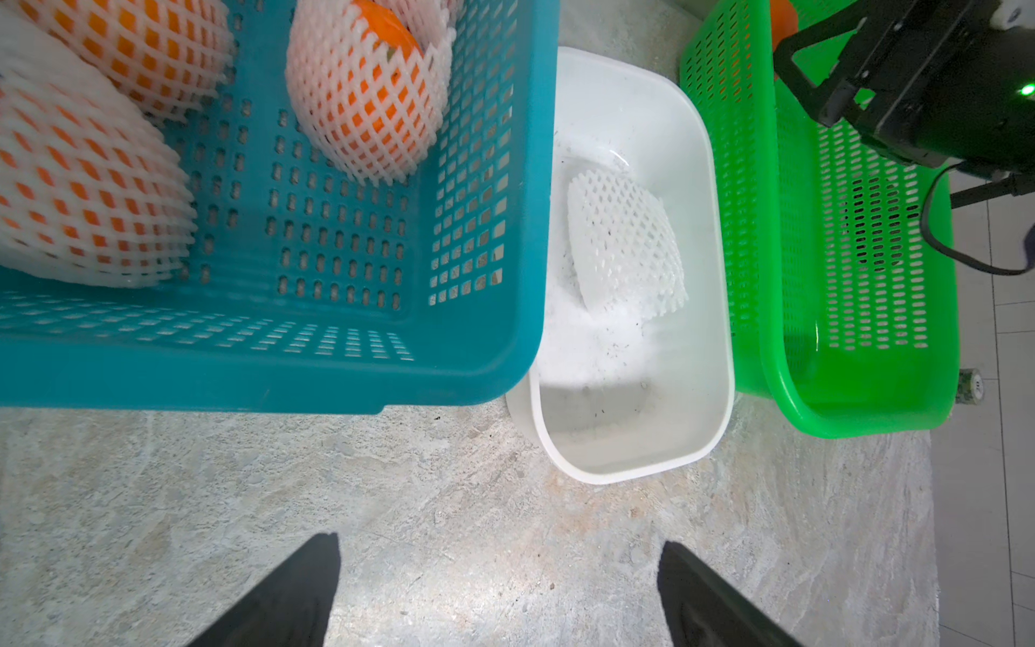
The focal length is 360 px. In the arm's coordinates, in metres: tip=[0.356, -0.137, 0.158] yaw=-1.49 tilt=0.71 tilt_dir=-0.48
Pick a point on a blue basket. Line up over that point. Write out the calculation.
Blue basket: pixel (350, 297)
Spot straight below the gripper: (407, 452)
Error right in the image ≈ -0.036 m
Error up in the image ≈ 0.088 m
Image right, in the arm's axes = (cos(yaw), sin(yaw)) = (cos(-1.49), sin(-1.49)) = (0.081, -0.997)
Image up, in the arm's axes = (-sin(yaw), cos(yaw)) = (0.997, 0.081)
Move = error right × image right + error up × image up = -0.036 × (0.081, -0.997) + 0.088 × (0.997, 0.081) = (0.085, 0.043) m
Target = tip + move = (0.356, -0.137) + (0.085, 0.043) = (0.441, -0.094) m
Distance to move = √(0.085² + 0.043²) = 0.095 m
Lined up already (within 0.02 m)? 0.095 ≥ 0.02, so no
